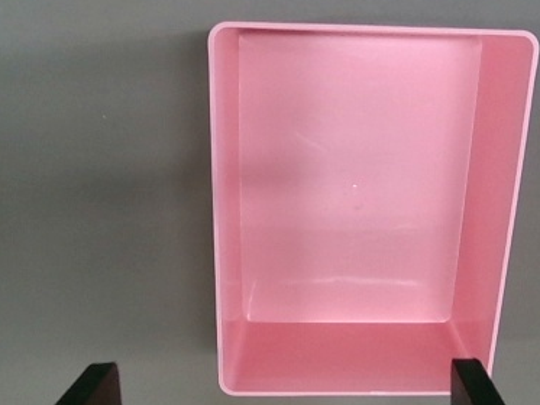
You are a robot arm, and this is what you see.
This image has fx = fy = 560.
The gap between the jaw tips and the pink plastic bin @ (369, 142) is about 0.375 m.
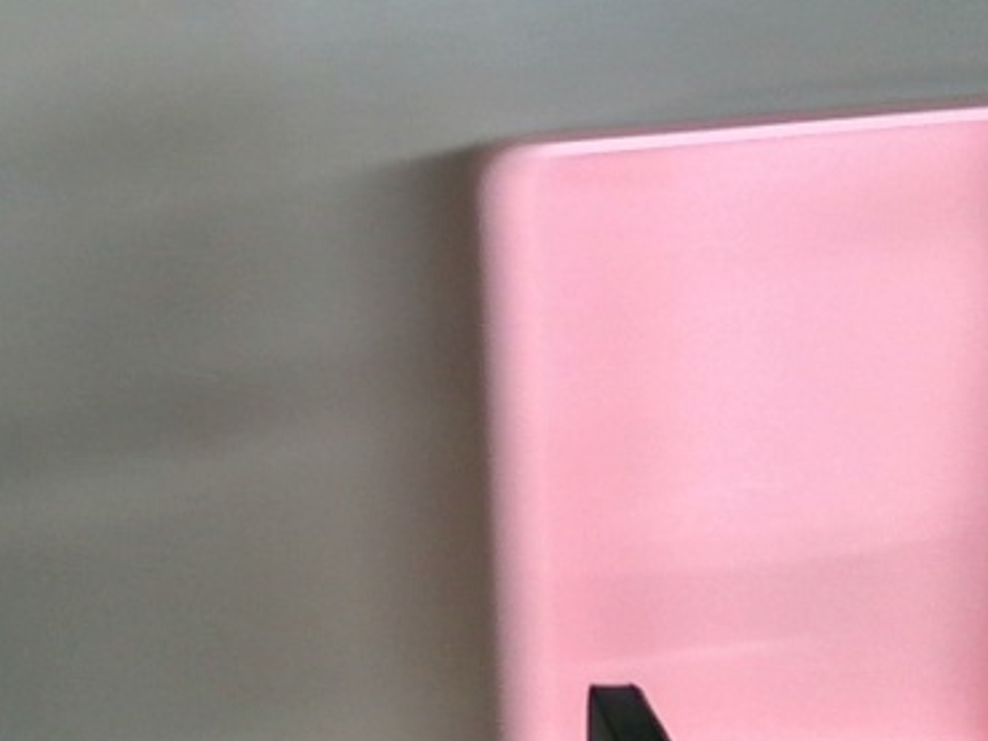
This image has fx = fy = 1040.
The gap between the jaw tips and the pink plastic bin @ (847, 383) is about 0.344 m.
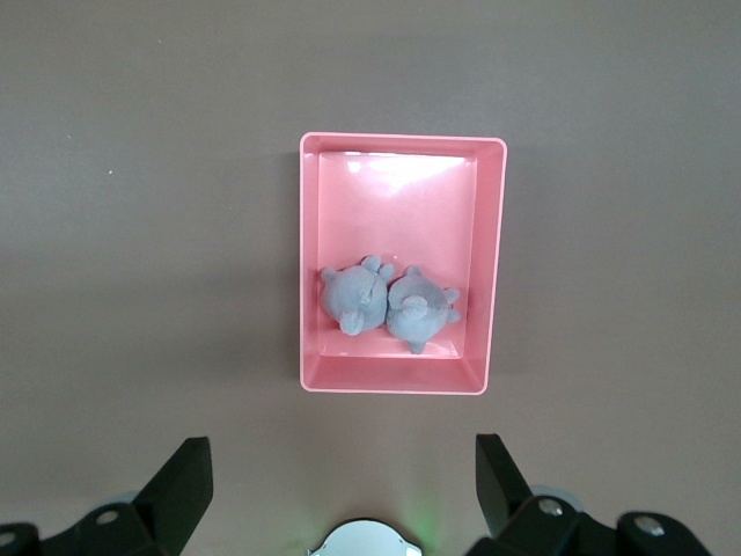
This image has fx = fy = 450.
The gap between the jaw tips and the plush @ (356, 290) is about 0.428 m.
